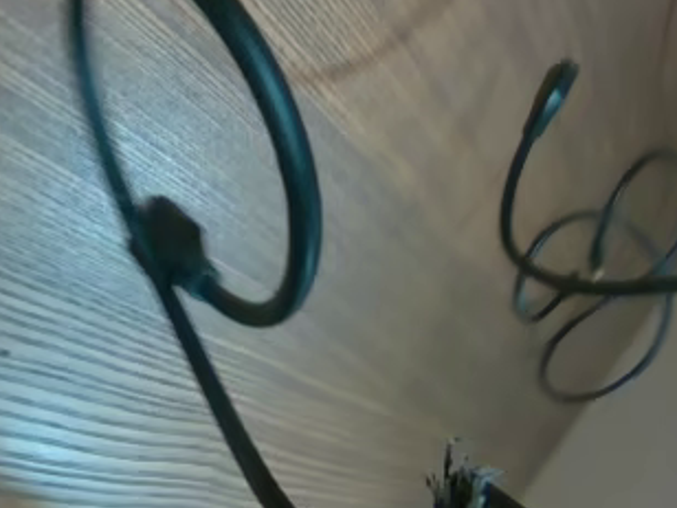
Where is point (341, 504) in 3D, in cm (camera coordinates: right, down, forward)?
(0.0, 18.7, 53.9)

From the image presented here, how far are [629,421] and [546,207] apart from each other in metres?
0.388

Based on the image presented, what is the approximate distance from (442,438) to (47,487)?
0.373 m

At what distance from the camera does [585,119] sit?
52.7cm

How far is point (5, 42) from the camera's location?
0.213 m

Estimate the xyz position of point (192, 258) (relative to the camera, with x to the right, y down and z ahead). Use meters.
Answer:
(-0.066, 0.002, 0.315)

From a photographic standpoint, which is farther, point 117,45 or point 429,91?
point 429,91

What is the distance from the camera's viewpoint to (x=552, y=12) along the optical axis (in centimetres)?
43.5

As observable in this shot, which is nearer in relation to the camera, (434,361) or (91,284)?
(91,284)

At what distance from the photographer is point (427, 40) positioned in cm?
36.5

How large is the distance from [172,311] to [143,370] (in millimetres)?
32

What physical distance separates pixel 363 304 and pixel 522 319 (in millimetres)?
220

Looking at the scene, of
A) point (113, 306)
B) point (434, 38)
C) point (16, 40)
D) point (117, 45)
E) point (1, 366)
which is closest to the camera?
point (16, 40)

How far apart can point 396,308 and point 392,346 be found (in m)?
0.032

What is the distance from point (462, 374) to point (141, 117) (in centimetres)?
38.7

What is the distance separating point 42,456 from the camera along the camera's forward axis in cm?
30.3

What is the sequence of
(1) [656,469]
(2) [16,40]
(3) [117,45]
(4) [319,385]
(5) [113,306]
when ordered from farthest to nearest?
(1) [656,469] > (4) [319,385] > (5) [113,306] > (3) [117,45] > (2) [16,40]

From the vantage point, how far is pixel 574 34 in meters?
0.464

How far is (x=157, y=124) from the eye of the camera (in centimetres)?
27.0

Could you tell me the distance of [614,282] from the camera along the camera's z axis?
2.349 ft

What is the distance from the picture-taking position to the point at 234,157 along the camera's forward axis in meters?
0.307

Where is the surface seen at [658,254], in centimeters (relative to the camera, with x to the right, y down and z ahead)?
(31.0, 0.0, 77.1)

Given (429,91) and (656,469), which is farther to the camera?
(656,469)
